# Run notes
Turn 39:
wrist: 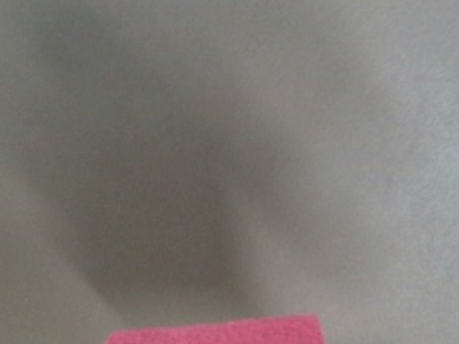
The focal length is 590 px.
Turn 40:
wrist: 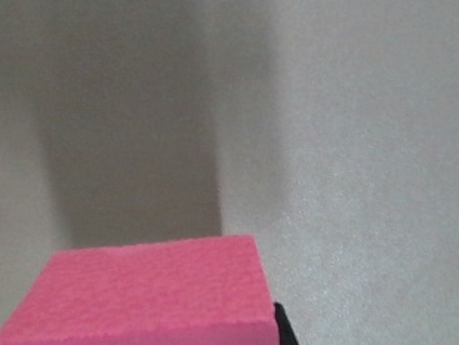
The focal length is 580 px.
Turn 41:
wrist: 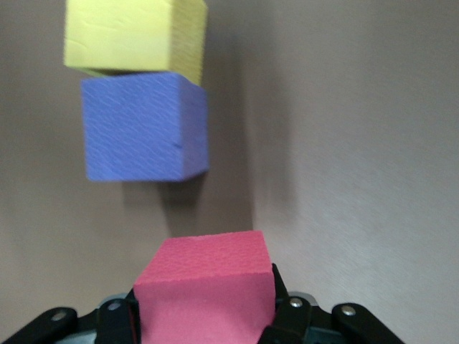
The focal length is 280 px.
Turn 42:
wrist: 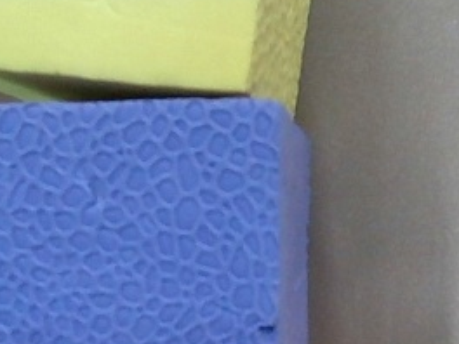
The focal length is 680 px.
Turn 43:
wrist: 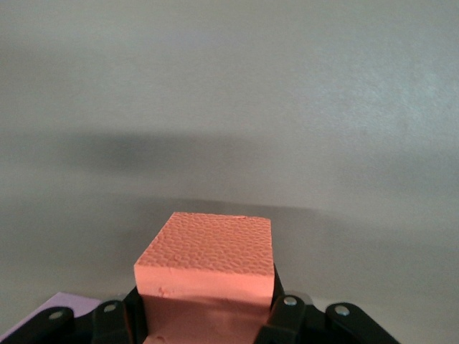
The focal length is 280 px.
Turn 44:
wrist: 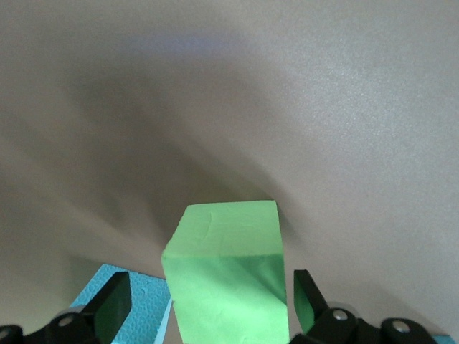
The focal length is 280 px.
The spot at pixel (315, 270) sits 19.3 centimeters from the camera.
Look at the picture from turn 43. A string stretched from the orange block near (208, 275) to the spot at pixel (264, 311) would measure 2.8 centimeters.
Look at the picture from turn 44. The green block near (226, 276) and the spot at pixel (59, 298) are 17.8 centimeters apart.
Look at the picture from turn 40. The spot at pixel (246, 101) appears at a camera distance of 22.6 centimeters.
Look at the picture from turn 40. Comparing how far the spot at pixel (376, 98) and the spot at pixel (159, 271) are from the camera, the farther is the spot at pixel (376, 98).
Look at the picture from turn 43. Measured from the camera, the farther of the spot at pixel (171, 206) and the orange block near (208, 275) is the spot at pixel (171, 206).
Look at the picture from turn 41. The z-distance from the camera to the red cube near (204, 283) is 11.1 centimeters.
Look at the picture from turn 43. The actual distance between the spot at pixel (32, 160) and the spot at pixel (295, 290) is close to 24.9 centimeters.
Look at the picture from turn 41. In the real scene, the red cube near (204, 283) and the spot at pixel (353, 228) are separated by 12.9 centimeters, point to point.
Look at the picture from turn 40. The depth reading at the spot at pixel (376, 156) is 23.0 centimeters.
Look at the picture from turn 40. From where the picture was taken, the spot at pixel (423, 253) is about 23.7 centimeters away.
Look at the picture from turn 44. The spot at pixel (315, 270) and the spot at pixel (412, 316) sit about 8.0 centimeters from each other.
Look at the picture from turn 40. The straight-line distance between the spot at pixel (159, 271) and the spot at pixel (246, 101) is 9.7 centimeters.
